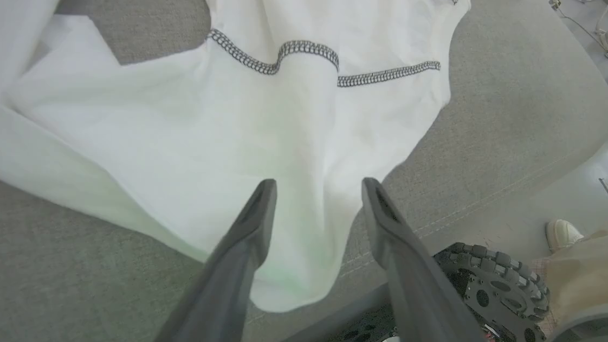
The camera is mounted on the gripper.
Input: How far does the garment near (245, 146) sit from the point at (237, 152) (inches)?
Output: 0.2 inches
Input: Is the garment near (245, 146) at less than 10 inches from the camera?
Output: Yes
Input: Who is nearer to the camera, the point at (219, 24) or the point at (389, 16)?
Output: The point at (219, 24)
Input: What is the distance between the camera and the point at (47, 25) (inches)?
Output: 4.9 inches
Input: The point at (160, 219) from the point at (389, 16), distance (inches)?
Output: 8.8 inches
